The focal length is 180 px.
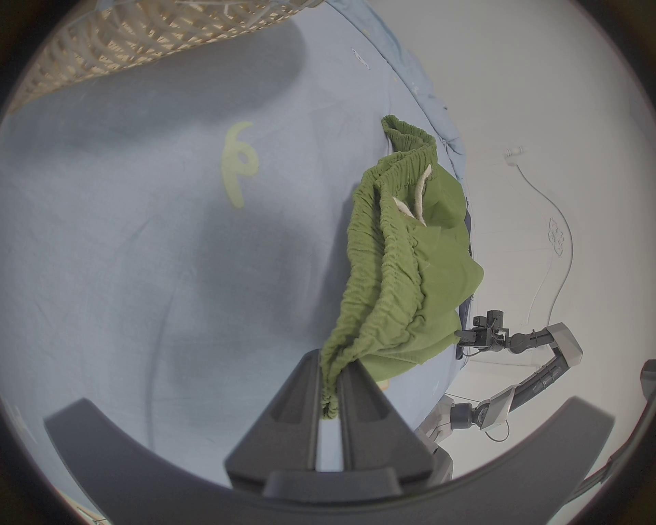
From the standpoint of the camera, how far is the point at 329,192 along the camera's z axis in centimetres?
12.4

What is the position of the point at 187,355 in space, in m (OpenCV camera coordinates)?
(-0.062, 0.041, 0.059)

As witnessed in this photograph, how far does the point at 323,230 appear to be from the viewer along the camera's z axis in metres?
0.118

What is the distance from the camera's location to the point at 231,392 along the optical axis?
6.9 centimetres

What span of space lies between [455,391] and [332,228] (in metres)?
0.758

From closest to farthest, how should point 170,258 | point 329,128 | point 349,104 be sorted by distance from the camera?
point 170,258
point 329,128
point 349,104

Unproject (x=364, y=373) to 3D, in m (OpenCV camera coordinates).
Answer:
(0.016, 0.050, 0.072)

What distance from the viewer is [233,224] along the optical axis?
79 millimetres

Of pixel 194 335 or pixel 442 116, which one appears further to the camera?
pixel 442 116

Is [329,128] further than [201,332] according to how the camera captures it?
Yes

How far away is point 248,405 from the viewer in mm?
73

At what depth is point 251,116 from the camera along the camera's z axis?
0.083 metres

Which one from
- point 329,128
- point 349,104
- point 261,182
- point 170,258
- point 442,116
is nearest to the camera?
point 170,258

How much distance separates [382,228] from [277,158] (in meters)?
0.076

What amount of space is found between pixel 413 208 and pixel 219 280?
0.544 ft

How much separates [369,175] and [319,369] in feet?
0.448

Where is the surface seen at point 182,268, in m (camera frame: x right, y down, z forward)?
(-0.062, 0.002, 0.062)

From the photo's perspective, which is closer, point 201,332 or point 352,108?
point 201,332

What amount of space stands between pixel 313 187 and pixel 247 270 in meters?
0.069

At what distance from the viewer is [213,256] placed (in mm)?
71

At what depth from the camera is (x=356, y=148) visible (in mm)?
150

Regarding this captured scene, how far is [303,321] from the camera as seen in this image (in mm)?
103

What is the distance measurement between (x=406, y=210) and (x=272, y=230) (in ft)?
0.358
